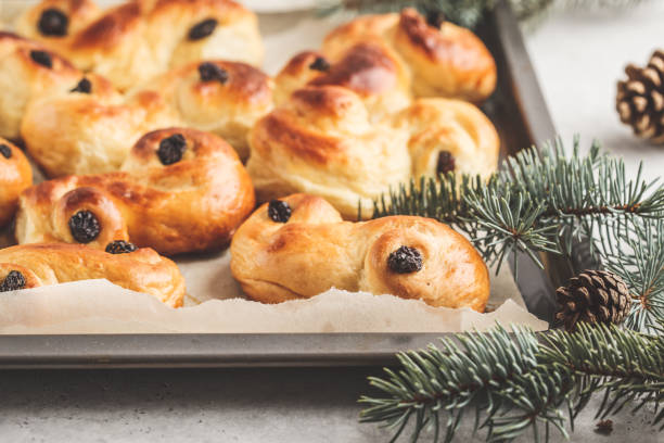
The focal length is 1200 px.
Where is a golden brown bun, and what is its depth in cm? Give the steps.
Pixel: (353, 257)
Edge pixels: (231, 244), (487, 270)
Apparent size = √((487 − 231)² + (270 − 244)²) = 257 px
True size ≈ 12.0 cm
Distance = focal length × true size ÷ apparent size = 1200 × 12.0 ÷ 257 = 56.0 cm
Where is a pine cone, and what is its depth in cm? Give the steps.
Pixel: (592, 299)
Edge pixels: (559, 307), (628, 292)
Apparent size = √((628 − 559)² + (307 − 292)²) = 71 px
True size ≈ 3.1 cm
Distance = focal length × true size ÷ apparent size = 1200 × 3.1 ÷ 71 = 52.4 cm
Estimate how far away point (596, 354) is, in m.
0.474
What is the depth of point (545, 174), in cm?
57.0
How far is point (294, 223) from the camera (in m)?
0.576
